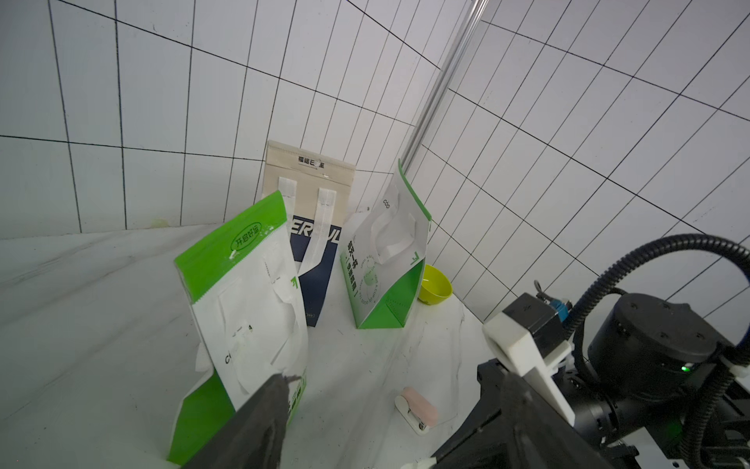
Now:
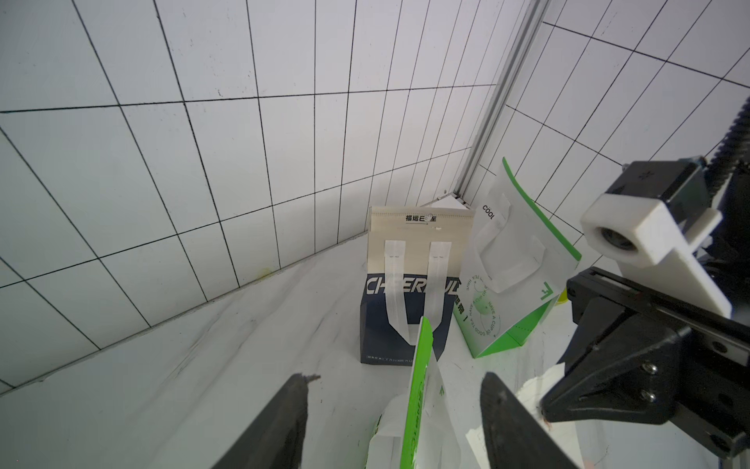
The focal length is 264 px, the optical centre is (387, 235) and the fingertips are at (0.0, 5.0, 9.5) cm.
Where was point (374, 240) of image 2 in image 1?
[268, 174]
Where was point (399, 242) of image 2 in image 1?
[291, 182]
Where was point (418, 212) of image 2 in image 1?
[309, 156]
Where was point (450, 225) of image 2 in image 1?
[335, 174]
